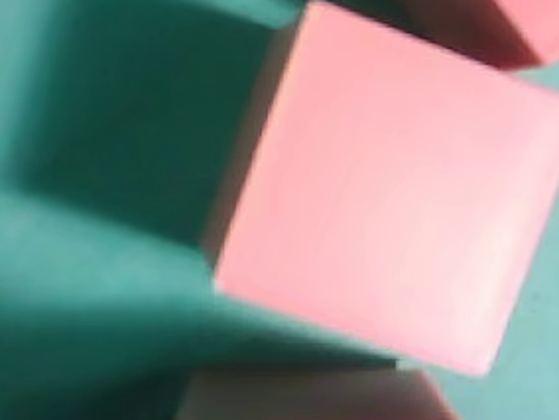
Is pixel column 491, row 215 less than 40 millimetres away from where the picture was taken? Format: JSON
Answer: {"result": false}
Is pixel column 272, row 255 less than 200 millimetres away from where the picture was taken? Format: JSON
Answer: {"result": true}
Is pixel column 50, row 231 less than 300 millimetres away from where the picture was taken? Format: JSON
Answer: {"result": true}
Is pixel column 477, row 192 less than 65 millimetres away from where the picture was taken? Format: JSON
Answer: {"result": false}
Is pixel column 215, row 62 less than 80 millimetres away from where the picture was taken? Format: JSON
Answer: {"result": false}
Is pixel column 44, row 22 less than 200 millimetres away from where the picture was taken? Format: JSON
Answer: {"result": true}
